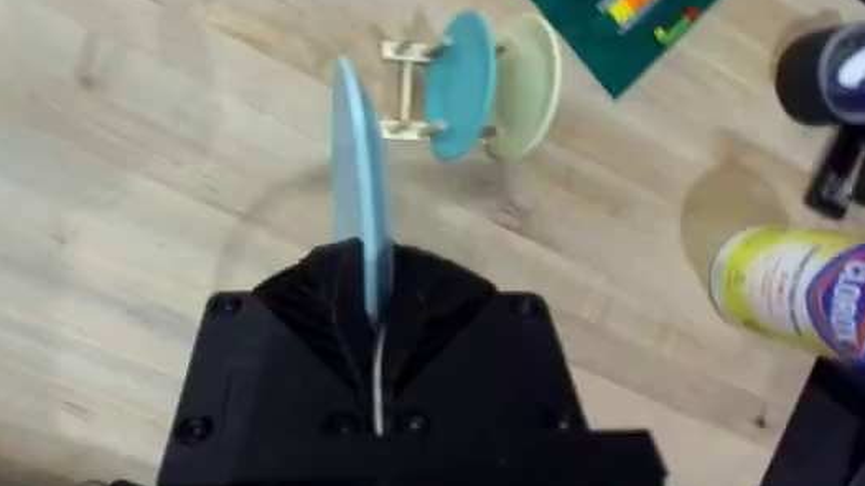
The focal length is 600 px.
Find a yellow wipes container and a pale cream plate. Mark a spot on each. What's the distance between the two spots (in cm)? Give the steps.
Yellow wipes container: at (809, 290), depth ≈ 48.0 cm
Pale cream plate: at (529, 84), depth ≈ 46.6 cm
Offset in the image plane ≈ 27.9 cm
Depth offset = 48.0 - 46.6 = 1.4 cm
Straight-line distance = √(offset in the image plane² + depth offset²) = √(27.9² + 1.4²) = 27.9 cm
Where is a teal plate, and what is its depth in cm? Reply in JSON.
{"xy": [463, 79], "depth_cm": 45.9}
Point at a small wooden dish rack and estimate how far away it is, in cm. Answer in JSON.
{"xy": [411, 84], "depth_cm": 52.3}
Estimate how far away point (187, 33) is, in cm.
49.8
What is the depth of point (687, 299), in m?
0.590
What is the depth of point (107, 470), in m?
0.511
